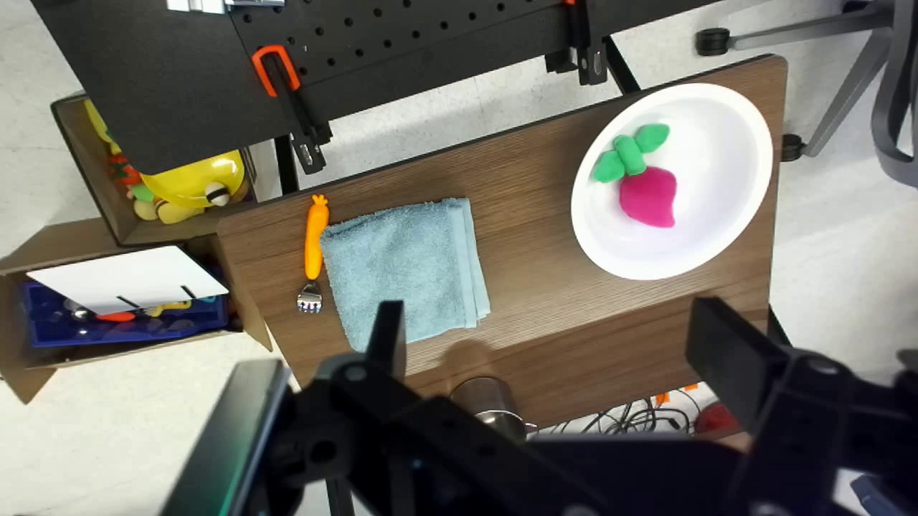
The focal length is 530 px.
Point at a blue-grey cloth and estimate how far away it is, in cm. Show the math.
Location: (399, 253)
Edges: (332, 289), (479, 259)
Size in pixels = √((479 - 332)² + (289 - 259)²) = 150 px
Physical size ≈ 16.0 cm
Depth = focal length · physical size / size in pixels = 530 · 16.0 / 150 = 56.5 cm
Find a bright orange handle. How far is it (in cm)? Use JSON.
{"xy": [317, 221], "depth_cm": 53.6}
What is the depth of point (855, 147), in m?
1.423
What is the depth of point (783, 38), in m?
1.103
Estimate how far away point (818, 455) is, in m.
0.084
